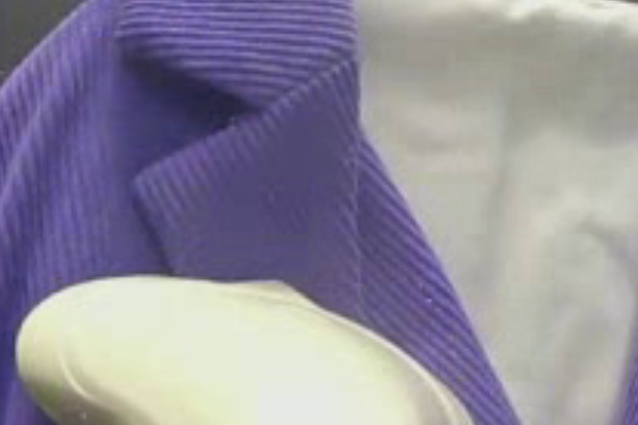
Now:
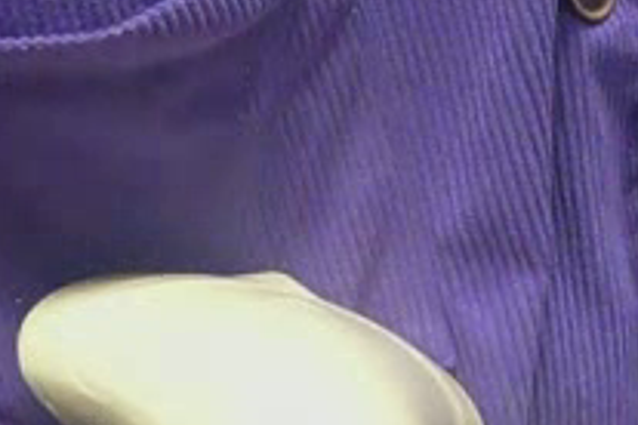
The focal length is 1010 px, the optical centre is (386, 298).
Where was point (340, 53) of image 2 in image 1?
out of view
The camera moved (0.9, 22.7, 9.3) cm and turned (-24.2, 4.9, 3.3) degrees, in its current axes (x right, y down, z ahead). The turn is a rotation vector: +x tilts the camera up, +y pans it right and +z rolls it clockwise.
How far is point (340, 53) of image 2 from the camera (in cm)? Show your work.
In image 1: out of view, so can't triangulate
Depth ≈ 23.9 cm
